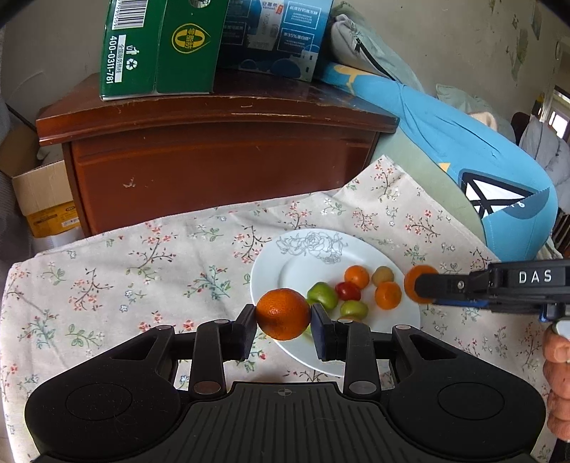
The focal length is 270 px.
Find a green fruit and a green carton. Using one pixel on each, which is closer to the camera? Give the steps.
Green fruit: at (321, 293), depth: about 25.7 cm
Green carton: at (161, 47), depth: about 16.7 cm
Depths: 16.7 < 25.7
Closer to the camera: green carton
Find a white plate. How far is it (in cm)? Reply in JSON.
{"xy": [301, 258], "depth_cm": 32.2}
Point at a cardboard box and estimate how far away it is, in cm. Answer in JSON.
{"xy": [276, 37], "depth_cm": 39.0}
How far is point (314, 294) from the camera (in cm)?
25.9
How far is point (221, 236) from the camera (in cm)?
31.3
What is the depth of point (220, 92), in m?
0.237
